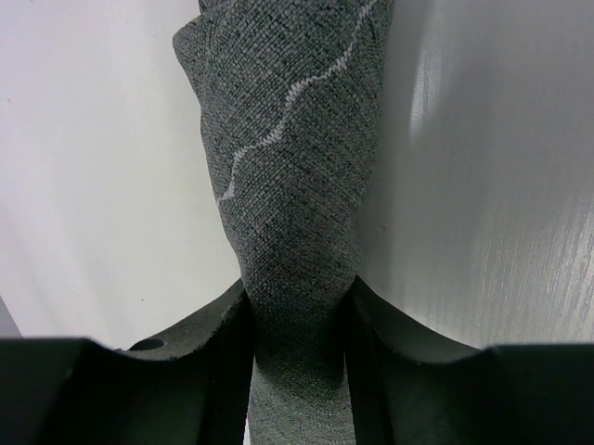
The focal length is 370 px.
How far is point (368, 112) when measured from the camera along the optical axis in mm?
92

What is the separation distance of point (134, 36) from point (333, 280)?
0.439 ft

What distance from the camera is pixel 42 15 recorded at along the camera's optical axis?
0.586 feet

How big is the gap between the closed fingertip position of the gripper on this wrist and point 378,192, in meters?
0.047

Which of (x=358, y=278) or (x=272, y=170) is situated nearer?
(x=272, y=170)

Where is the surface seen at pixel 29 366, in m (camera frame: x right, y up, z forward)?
(-0.025, -0.013, 0.033)

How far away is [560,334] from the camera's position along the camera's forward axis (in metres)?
0.114

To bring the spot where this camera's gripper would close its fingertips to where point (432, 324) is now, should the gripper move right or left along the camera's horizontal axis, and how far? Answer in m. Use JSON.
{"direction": "right", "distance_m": 0.051}

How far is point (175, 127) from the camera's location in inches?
6.39

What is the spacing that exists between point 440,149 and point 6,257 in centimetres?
45.2

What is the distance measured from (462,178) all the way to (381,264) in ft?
0.145

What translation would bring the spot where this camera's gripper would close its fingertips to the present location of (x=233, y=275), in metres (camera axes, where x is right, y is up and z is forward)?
(-0.033, -0.008, 0.037)

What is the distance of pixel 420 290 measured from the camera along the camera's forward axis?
133mm

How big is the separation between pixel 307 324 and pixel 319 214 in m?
0.035

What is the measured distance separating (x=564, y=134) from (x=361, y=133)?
52mm

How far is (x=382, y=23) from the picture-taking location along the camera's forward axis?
0.086 meters

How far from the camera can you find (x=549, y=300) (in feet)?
0.365

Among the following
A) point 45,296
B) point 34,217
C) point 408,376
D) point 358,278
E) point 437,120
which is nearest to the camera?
point 408,376

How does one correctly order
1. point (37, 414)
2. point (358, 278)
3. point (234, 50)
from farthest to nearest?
point (358, 278)
point (234, 50)
point (37, 414)

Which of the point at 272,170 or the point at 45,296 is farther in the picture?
the point at 45,296

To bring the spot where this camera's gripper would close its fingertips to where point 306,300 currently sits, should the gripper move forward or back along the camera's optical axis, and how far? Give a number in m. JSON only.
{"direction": "back", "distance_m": 0.044}

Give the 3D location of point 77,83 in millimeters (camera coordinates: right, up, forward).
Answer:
(-117, 73, 188)

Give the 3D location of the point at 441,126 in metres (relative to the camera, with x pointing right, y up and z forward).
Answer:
(0.041, 0.029, 0.106)

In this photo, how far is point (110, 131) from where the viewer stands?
0.621ft

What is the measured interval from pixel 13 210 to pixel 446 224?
1.171 ft

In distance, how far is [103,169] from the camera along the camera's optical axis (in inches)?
8.22

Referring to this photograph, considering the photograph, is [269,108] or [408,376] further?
[269,108]
